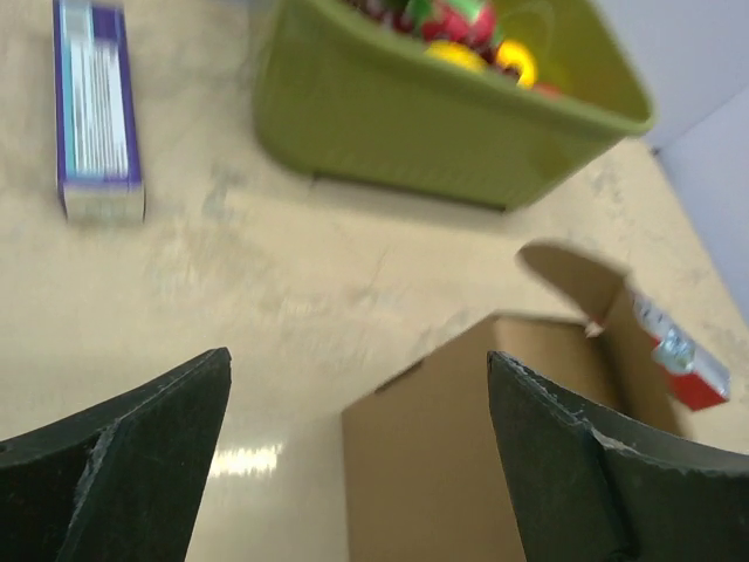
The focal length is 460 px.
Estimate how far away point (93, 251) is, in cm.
31.0
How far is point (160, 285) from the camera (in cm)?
32.0
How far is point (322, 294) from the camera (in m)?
0.376
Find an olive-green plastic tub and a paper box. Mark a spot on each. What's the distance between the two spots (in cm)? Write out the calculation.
Olive-green plastic tub: at (352, 104), depth ~ 33.9 cm
Paper box: at (427, 497), depth ~ 22.3 cm
Gap across the image ~ 24.2 cm
Depth gap = 33.9 - 22.3 = 11.6 cm
Total distance = sqrt(gap across the image**2 + depth gap**2) = sqrt(24.2**2 + 11.6**2) = 26.8 cm
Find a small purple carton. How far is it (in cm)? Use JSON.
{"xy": [100, 180], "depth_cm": 29.4}
